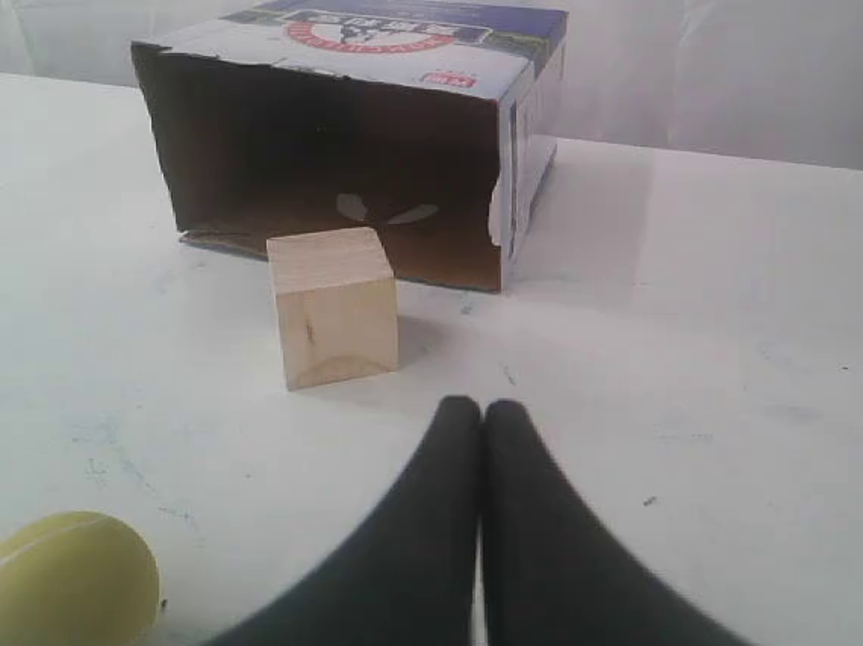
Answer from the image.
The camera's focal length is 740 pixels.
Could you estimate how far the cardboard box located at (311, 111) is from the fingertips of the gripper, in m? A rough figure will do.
roughly 0.37 m

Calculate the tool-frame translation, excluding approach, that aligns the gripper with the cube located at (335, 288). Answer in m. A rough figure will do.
left by 0.07 m; down by 0.07 m

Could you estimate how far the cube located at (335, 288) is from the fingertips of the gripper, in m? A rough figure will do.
roughly 0.26 m

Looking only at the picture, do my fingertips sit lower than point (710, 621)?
no

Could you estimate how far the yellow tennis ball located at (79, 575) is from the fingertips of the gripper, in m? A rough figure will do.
roughly 0.19 m

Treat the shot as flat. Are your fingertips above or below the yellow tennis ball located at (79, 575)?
above

